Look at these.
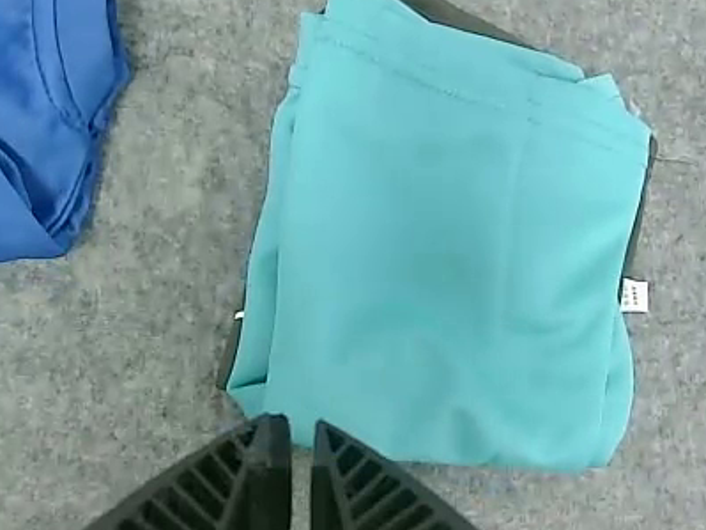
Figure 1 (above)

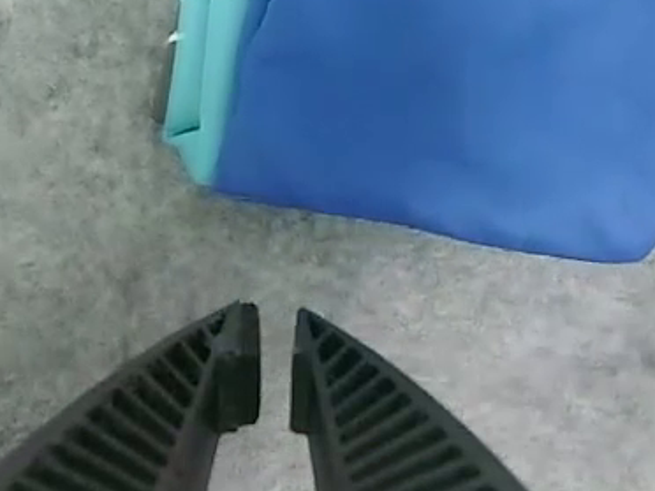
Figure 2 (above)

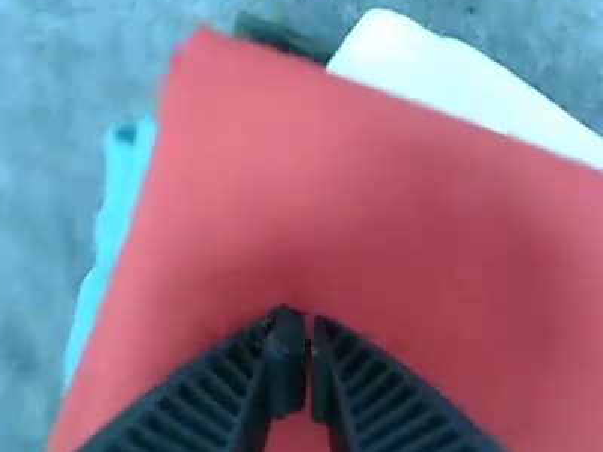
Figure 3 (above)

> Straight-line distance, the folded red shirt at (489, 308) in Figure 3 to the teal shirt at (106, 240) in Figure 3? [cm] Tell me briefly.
Close to 8.9 centimeters.
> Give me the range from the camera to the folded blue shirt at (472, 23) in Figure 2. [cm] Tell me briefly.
24.9 centimeters, roughly.
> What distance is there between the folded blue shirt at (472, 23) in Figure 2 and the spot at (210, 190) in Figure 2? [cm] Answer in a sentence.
It's about 9.9 centimeters.
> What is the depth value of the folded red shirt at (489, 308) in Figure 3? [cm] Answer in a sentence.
I'd estimate 15.5 centimeters.
